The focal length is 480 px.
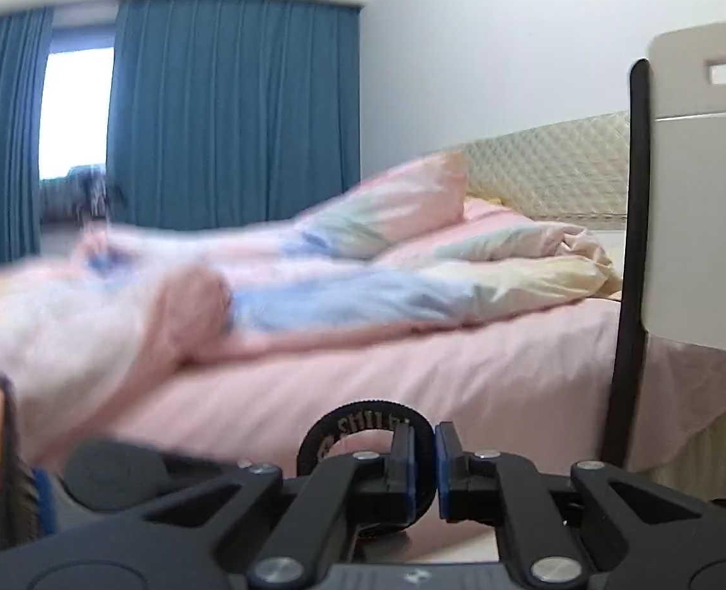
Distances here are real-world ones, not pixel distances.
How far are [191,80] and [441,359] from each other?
295.7 centimetres

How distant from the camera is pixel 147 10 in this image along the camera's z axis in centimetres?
251.0

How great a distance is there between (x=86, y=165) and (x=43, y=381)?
290.6 centimetres

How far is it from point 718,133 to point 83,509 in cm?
54.0

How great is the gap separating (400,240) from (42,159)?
2.72 metres

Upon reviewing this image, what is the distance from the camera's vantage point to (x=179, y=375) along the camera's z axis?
1.264ft

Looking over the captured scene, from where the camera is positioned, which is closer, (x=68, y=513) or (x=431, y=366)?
(x=68, y=513)

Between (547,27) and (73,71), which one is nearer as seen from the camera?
(547,27)

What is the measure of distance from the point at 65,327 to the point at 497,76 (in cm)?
197.7

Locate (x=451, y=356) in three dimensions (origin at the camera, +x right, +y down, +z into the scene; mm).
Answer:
(86, 60, 455)

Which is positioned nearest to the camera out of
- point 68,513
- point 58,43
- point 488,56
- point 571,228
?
point 68,513

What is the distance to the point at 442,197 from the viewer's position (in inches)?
40.67

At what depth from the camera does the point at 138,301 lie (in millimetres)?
402

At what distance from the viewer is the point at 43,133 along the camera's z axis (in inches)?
96.43

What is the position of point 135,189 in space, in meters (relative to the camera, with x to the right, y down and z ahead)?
(-1.428, -0.660, 2.673)

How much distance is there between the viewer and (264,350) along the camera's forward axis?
0.43 m

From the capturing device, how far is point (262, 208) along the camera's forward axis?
9.865ft

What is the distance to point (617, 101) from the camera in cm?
130.7

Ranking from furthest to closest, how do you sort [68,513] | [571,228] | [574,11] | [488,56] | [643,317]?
[488,56] > [574,11] > [571,228] > [643,317] > [68,513]

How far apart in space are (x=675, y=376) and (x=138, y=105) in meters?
3.09

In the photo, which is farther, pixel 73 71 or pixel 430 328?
pixel 73 71

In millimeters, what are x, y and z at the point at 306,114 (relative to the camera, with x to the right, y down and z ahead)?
(-403, -1226, 3063)

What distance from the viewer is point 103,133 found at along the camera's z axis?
2.62 metres
